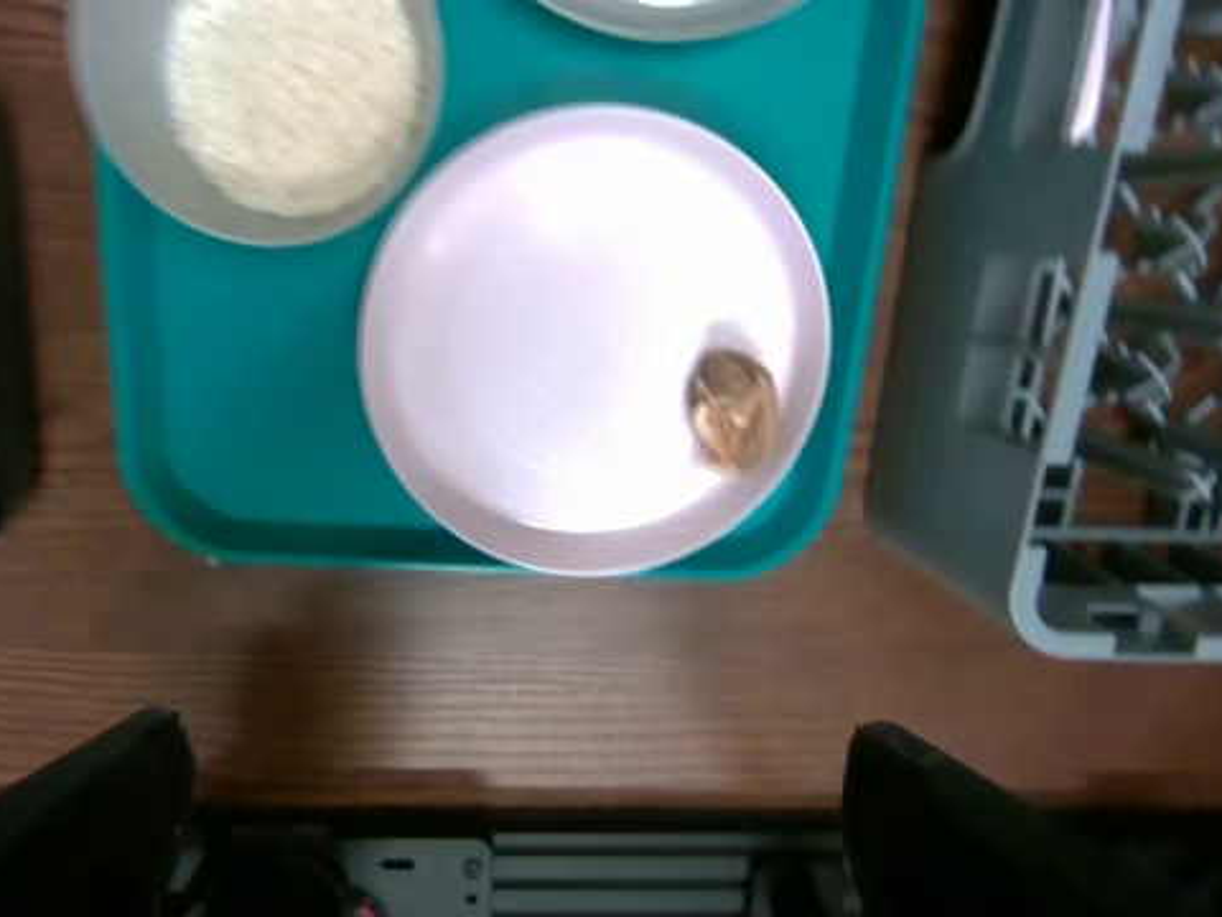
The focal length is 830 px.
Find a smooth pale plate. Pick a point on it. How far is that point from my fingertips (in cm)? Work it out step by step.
Where the fingertips would meet: at (510, 753), depth ≈ 9.5 cm
Smooth pale plate: at (599, 253), depth ≈ 33.2 cm
Ahead = object depth − fingertip depth = 33.2 − 9.5 = 23.7 cm
Right of the fingertips ≈ 3.3 cm
Down from the fingertips ≈ -11.7 cm
Straight-line distance = √(ahead² + right² + down²) = √(23.7² + 3.3² + (-11.7)²) = 26.6 cm
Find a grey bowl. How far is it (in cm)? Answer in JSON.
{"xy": [128, 115], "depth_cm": 28.8}
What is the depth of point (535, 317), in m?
0.339
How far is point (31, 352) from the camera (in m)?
0.344
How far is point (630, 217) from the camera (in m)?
0.328
